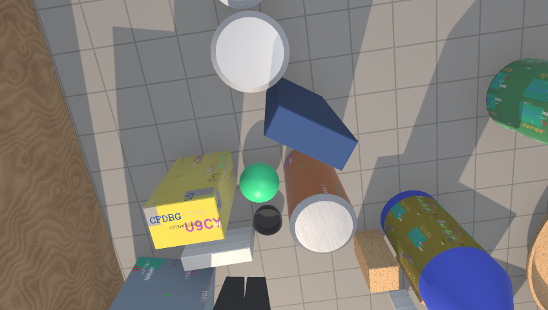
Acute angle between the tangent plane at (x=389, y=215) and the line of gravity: 0 degrees
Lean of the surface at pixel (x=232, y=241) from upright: 0 degrees
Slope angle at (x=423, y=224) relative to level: 90 degrees
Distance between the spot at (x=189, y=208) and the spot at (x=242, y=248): 12 centimetres
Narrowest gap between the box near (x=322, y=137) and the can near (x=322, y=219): 3 centimetres
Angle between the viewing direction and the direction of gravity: 19 degrees
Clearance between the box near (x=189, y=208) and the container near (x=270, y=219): 4 centimetres
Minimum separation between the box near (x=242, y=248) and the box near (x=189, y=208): 6 centimetres
